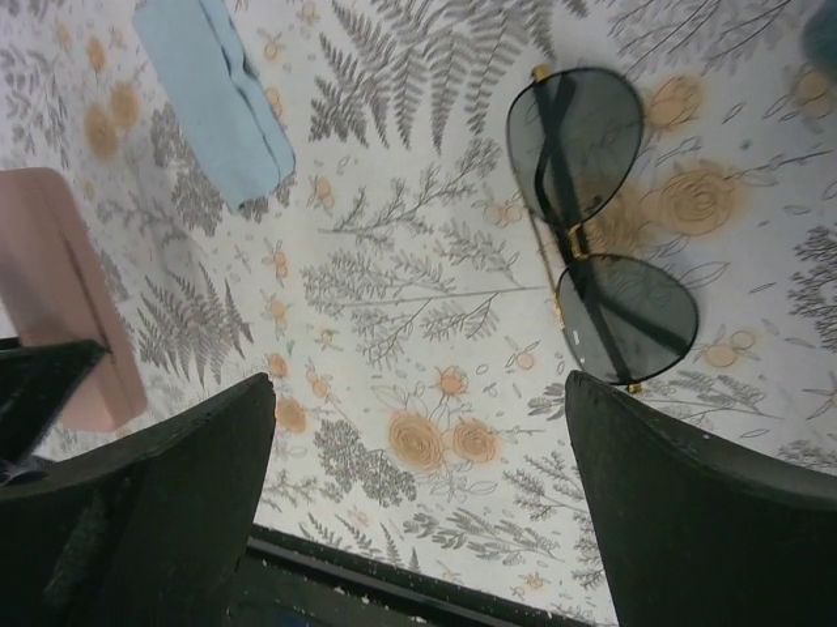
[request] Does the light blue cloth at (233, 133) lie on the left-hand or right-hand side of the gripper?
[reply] left
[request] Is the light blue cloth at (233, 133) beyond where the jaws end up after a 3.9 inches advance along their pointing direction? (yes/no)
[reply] Yes
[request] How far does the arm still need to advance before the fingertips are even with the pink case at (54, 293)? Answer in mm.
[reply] 120
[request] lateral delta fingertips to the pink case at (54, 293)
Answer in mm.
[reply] 211 to the left
